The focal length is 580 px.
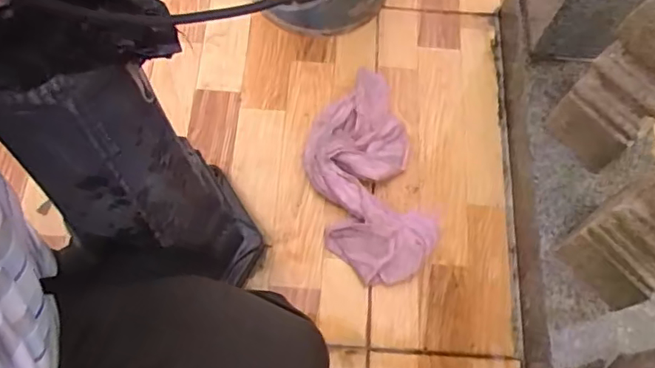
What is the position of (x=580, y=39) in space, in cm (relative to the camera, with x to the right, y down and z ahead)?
(38.1, -21.7, 87.2)

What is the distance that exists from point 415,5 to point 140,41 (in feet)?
2.631

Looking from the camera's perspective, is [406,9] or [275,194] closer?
[275,194]

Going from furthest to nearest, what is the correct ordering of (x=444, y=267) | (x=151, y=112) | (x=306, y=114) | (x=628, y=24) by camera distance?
(x=306, y=114) → (x=444, y=267) → (x=628, y=24) → (x=151, y=112)

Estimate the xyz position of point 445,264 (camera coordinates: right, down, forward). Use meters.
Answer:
(0.175, 0.119, 0.858)

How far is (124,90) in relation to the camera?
1.358ft

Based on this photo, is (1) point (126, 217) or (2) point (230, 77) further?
(2) point (230, 77)

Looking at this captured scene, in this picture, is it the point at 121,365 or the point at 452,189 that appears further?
the point at 452,189

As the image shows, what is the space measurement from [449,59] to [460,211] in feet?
0.918

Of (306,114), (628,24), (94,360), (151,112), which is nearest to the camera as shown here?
(151,112)

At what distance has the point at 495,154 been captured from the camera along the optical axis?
0.936 m

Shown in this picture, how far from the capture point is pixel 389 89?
965 mm

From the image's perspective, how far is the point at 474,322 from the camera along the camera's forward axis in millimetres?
828

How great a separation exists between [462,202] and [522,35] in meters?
0.290

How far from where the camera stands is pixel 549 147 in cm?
84.8

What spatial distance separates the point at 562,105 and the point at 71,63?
664 mm

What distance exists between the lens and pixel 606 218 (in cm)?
66.1

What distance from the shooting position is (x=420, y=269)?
2.776ft

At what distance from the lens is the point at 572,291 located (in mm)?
762

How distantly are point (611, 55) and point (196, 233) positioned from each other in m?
0.535

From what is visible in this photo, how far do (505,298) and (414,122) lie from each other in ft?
1.032

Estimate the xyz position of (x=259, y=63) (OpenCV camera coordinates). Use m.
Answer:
(-0.115, -0.205, 0.986)

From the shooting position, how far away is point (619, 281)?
0.700 metres
